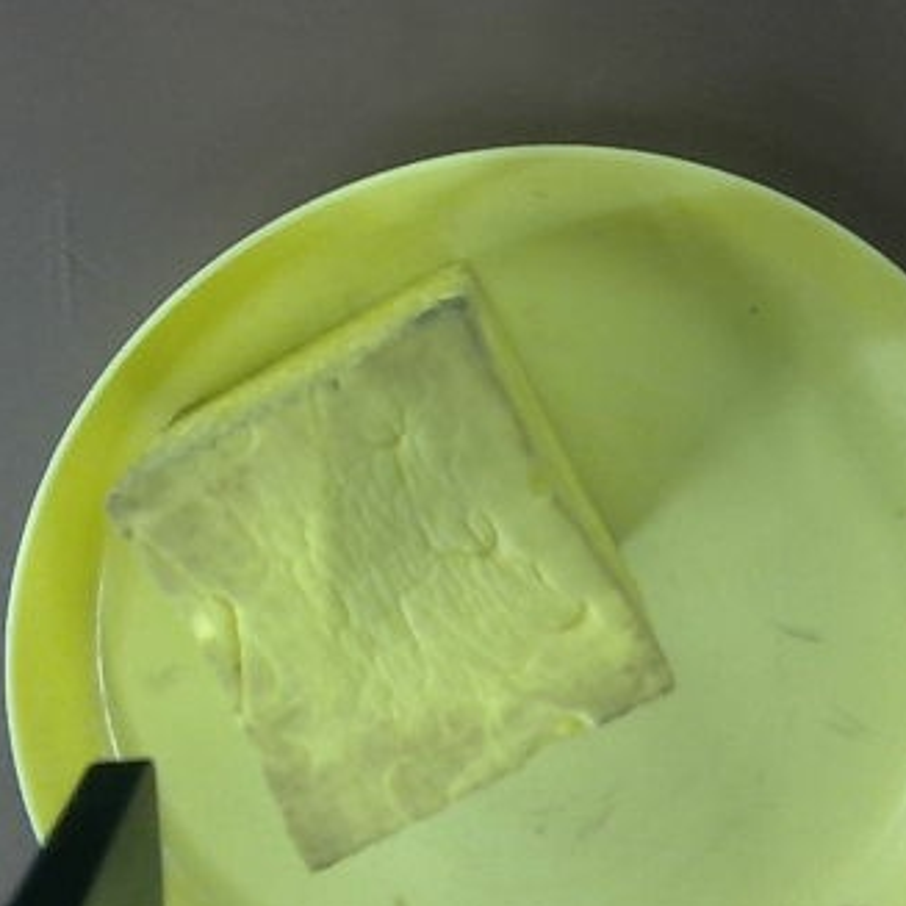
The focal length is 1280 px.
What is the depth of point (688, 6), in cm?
22.3
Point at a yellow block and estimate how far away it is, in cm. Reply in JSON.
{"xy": [397, 566], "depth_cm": 17.5}
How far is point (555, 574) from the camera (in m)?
0.175
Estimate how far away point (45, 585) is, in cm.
21.8
